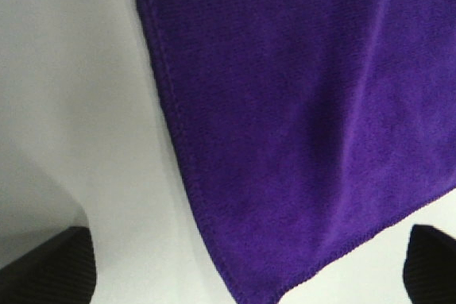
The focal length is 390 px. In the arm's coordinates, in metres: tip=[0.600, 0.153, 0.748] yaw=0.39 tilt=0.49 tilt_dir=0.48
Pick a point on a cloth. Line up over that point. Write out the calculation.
Cloth: at (329, 105)
Going straight down, the gripper lands at: (213, 217)
Error right in the picture ≈ 0.051 m
Error up in the picture ≈ 0.037 m
Picture right, in the arm's axes = (cos(yaw), sin(yaw)) = (cos(0.39), sin(0.39)) = (0.925, 0.380)
Picture up, in the arm's axes = (-sin(yaw), cos(yaw)) = (-0.380, 0.925)
Move = error right × picture right + error up × picture up = 0.051 × (0.925, 0.380) + 0.037 × (-0.380, 0.925) = (0.033, 0.054) m
New position = tip + move = (0.600, 0.153) + (0.033, 0.054) = (0.633, 0.207) m
Distance to move = √(0.033² + 0.054²) = 0.063 m
Lined up before the move (within 0.02 m)? 0.063 ≥ 0.02, so no
